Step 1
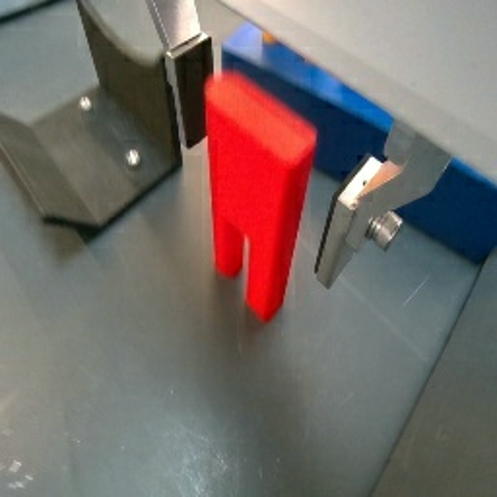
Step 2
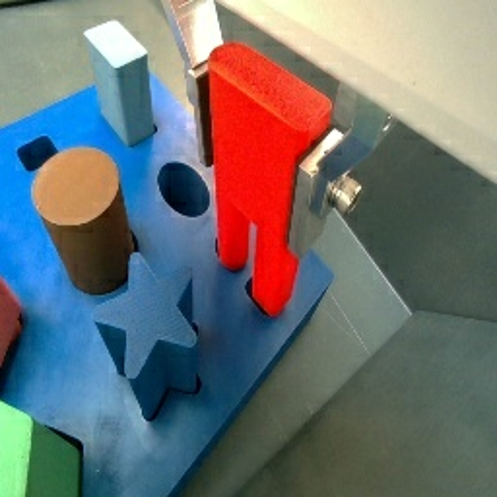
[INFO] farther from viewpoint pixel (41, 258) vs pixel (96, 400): pixel (41, 258)
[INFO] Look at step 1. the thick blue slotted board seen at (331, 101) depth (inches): 8.6
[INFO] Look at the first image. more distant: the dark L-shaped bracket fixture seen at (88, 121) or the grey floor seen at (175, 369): dark L-shaped bracket fixture
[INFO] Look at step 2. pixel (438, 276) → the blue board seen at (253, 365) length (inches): 6.6
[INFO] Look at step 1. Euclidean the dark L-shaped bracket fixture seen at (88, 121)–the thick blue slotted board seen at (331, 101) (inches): 8.1
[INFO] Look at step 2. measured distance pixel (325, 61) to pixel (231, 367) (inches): 5.2
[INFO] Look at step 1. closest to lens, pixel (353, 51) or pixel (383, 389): pixel (353, 51)
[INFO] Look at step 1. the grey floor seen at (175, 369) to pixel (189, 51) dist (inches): 5.1
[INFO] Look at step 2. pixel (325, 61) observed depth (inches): 3.0
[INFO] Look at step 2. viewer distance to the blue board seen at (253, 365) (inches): 6.8
